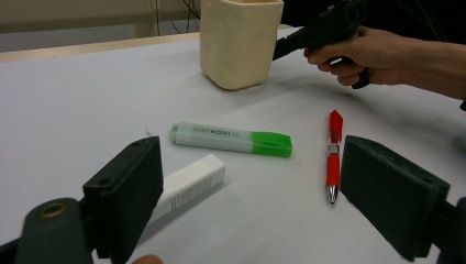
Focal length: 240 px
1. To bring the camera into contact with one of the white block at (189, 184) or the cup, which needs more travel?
the cup
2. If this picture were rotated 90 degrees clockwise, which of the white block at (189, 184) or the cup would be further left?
the white block
